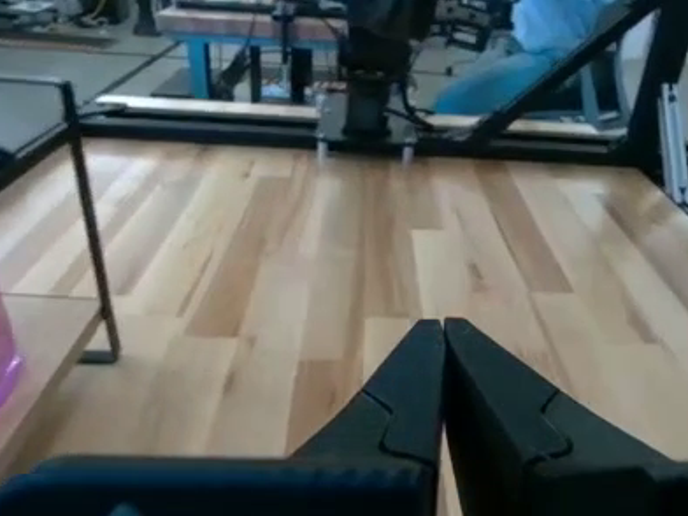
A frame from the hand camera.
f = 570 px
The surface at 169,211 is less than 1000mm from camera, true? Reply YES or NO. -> YES
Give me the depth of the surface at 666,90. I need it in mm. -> The camera is 659mm from the surface at 666,90.
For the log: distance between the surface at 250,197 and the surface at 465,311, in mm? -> That's roughly 276mm.
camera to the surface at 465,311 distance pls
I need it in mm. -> Approximately 439mm.
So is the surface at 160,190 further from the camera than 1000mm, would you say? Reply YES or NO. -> NO
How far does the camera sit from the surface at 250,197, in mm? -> That's 606mm.
